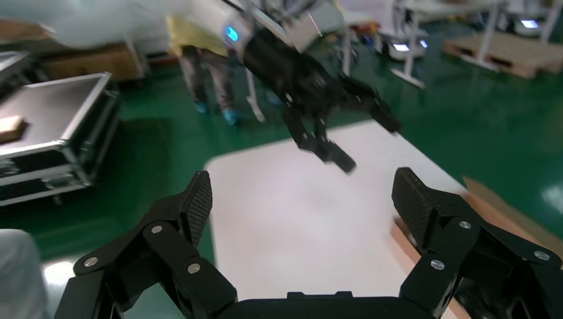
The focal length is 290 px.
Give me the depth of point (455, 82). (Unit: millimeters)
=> roughly 2710 mm
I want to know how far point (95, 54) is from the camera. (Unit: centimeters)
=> roughly 307.0 cm
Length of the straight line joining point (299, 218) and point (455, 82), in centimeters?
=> roughly 275.4 cm
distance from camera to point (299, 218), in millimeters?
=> roughly 641 mm
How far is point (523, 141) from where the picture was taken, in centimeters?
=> roughly 189.7 cm
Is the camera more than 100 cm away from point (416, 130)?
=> yes
